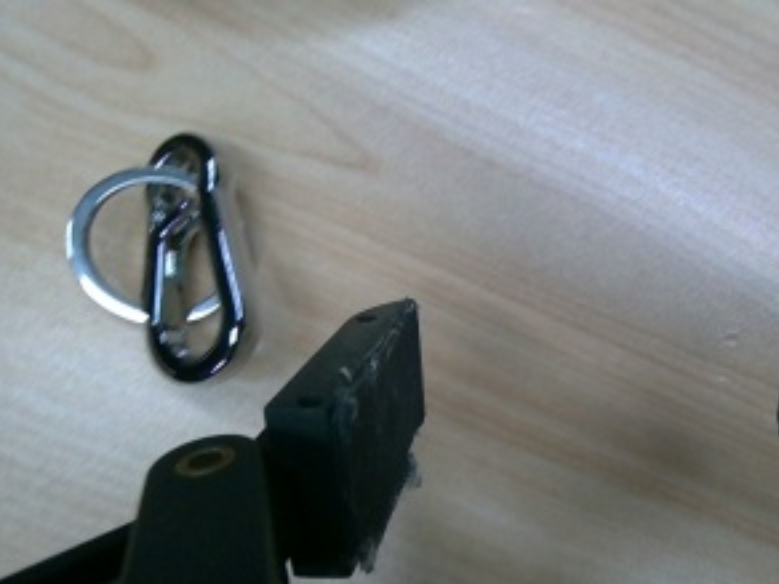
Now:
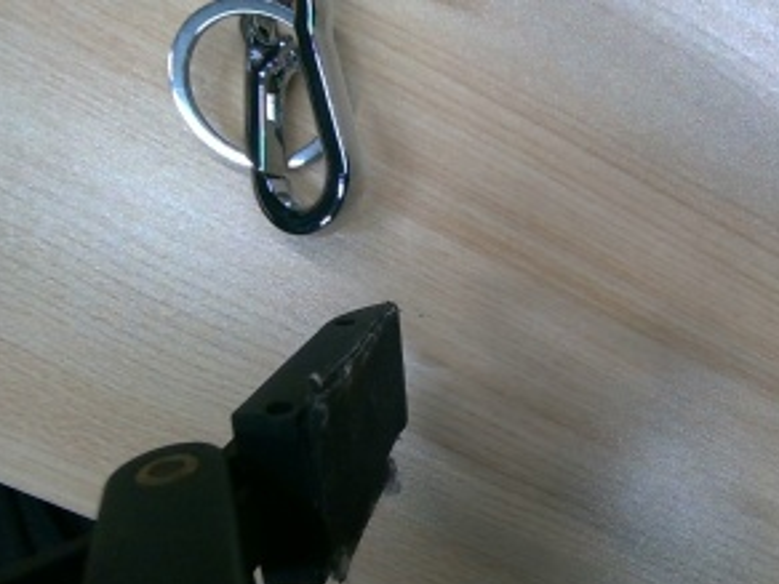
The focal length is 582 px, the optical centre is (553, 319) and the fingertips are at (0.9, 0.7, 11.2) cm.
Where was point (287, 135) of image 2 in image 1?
[188, 290]
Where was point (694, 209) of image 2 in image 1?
[594, 334]
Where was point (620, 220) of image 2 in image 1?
[522, 349]
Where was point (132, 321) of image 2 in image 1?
out of view
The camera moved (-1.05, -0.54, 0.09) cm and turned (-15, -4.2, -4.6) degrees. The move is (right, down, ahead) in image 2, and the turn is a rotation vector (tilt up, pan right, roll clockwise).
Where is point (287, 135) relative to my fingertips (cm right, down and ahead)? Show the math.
Match in image 1: (188, 290)
Lens distortion: small
With the camera's turn undone = (188, 290) rotated by (15, 4.2, 4.6) degrees = (237, 108)
Shift in x = 237 − 287 = -50 px
Pixels from centre = 237 − 553 = -316 px
Depth = (focal length × move right − pixels from centre × move ahead) ÷ shift = (582 × (-1.05) − (-316) × 0.09) ÷ (-50) = (-611.1 − (-28.44)) ÷ (-50) = -582.66 ÷ (-50) = 11.7 cm
Right of the camera = (x − centre x) × depth ÷ focal length = (287 − 553) × 11.7 ÷ 582 = -5.3 cm
Down from the camera = (y − centre y) × depth ÷ focal length = (135 − 319) × 11.7 ÷ 582 = -3.7 cm
From the fingertips = (right, down, depth) − fingertips = (-5.3, -3.7, 11.7) − (0.9, 0.7, 11.2) = (-6.2, -4.4, 0.5) cm
If I closed now, would that point be between the fingertips? no
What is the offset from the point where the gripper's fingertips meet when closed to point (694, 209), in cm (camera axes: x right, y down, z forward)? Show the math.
Match in image 1: (594, 334)
Lens distortion: small
With the camera's turn undone = (594, 334) rotated by (15, 4.2, 4.6) degrees = (644, 184)
Shift in x = 644 − 694 = -50 px
Pixels from centre = 644 − 553 = 91 px
Depth = (focal length × move right − pixels from centre × move ahead) ÷ shift = (582 × (-1.05) − 91 × 0.09) ÷ (-50) = (-611.1 − 8.19) ÷ (-50) = -619.29 ÷ (-50) = 12.4 cm
Right of the camera = (x − centre x) × depth ÷ focal length = (694 − 553) × 12.4 ÷ 582 = 3.0 cm
Down from the camera = (y − centre y) × depth ÷ focal length = (209 − 319) × 12.4 ÷ 582 = -2.3 cm
From the fingertips = (right, down, depth) − fingertips = (3.0, -2.3, 12.4) − (0.9, 0.7, 11.2) = (2.1, -3.0, 1.2) cm
If I closed now, would that point be between the fingertips? no
